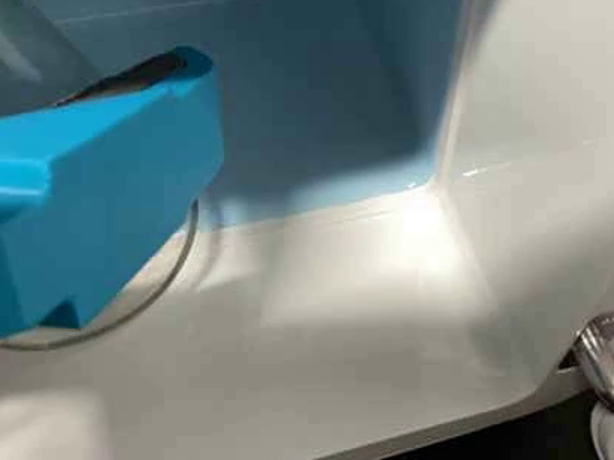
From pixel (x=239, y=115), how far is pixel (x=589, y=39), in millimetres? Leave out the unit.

153

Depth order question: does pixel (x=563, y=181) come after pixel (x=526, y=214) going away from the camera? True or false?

False.

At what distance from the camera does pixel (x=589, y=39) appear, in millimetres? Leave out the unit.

125

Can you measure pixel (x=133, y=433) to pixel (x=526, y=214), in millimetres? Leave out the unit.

126

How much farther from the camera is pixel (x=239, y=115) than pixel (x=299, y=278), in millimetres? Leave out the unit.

37

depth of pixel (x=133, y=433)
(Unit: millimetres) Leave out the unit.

194

